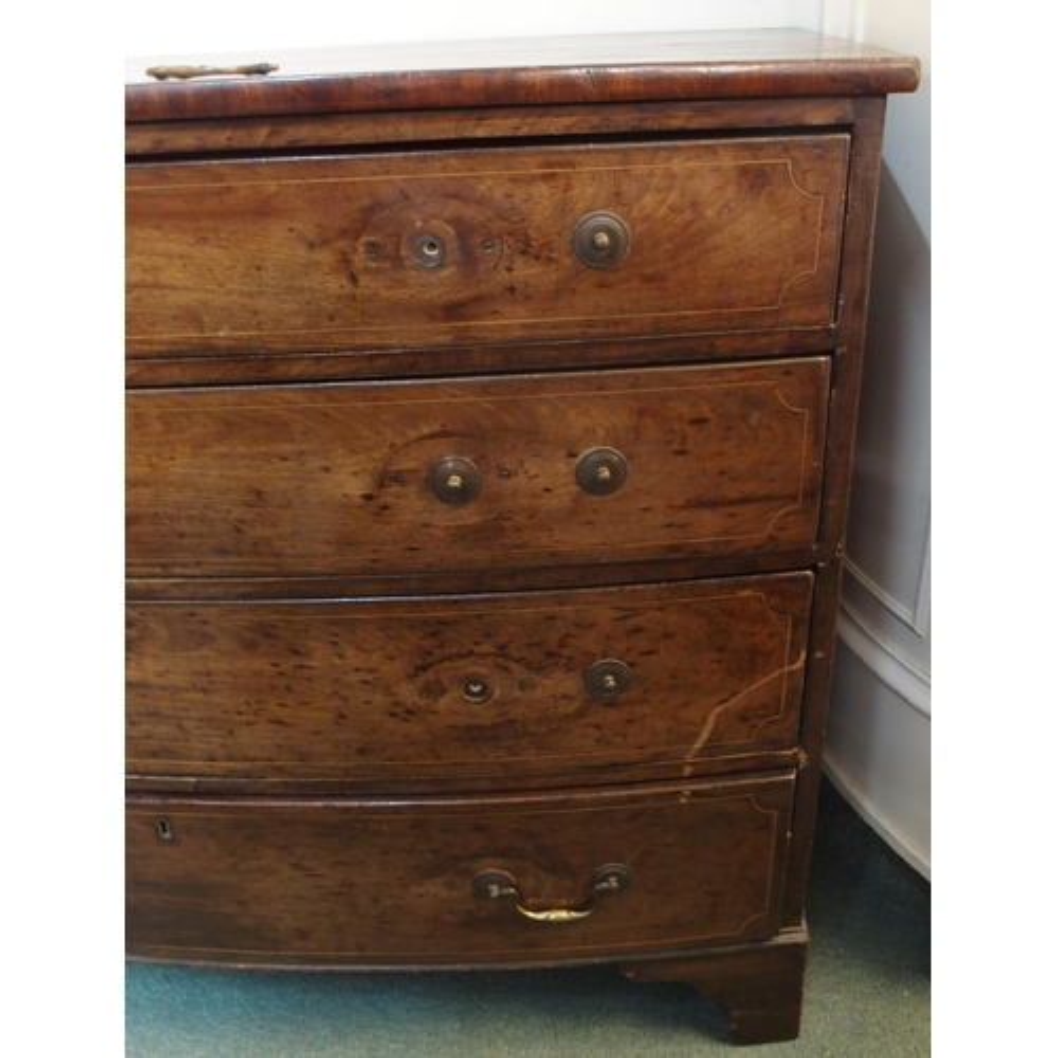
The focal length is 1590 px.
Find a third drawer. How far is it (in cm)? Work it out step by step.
Position in the image: (464, 686)
Edge pixels: (128, 699), (800, 667)
Apparent span = √((800 − 128)² + (699 − 667)²) = 673 px
True span ≈ 53.6 cm
Depth = focal length × true span ÷ apparent span = 1590 × 53.6 ÷ 673 = 126.6 cm
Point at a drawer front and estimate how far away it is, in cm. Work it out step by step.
Position in the image: (481, 248)
Edge pixels: (132, 261), (836, 229)
Apparent span = √((836 − 132)² + (261 − 229)²) = 705 px
True span ≈ 50.4 cm
Depth = focal length × true span ÷ apparent span = 1590 × 50.4 ÷ 705 = 113.7 cm
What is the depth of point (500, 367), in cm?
116.6
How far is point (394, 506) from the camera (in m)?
1.20
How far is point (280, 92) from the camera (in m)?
1.09
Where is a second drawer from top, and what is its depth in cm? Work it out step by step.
Position in the image: (475, 470)
Edge pixels: (125, 489), (824, 445)
Apparent span = √((824 − 125)² + (489 − 445)²) = 700 px
True span ≈ 52.7 cm
Depth = focal length × true span ÷ apparent span = 1590 × 52.7 ÷ 700 = 119.7 cm
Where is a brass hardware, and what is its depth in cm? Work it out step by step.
Position in the image: (555, 915)
Edge pixels: (475, 894), (631, 883)
Apparent span = √((631 − 475)² + (894 − 883)²) = 156 px
True span ≈ 13.1 cm
Depth = focal length × true span ÷ apparent span = 1590 × 13.1 ÷ 156 = 133.5 cm
